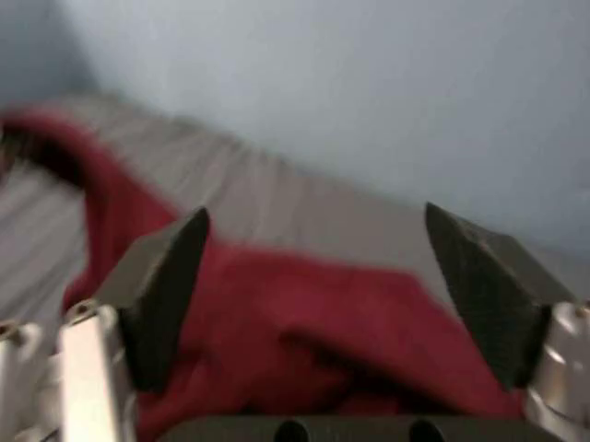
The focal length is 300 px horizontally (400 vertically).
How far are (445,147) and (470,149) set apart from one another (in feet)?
0.119

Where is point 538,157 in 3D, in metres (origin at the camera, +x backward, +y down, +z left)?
(-0.417, -0.069, -0.350)

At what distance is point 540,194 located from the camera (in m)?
0.431

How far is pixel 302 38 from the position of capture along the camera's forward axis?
56.6 centimetres

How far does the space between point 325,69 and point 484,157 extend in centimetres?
29.3

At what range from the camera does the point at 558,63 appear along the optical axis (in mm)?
371

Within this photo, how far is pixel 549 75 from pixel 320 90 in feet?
1.144

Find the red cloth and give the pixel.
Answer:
(277, 340)

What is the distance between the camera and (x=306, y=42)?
1.854 ft

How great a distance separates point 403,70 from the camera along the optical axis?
481 mm

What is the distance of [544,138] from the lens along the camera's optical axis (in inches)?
15.96

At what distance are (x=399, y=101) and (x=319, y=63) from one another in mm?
162

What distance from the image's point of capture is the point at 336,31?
0.523 m

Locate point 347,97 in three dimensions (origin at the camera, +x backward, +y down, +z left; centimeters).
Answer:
(-55.6, -17.5, -10.3)

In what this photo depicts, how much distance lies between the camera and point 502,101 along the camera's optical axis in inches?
16.42
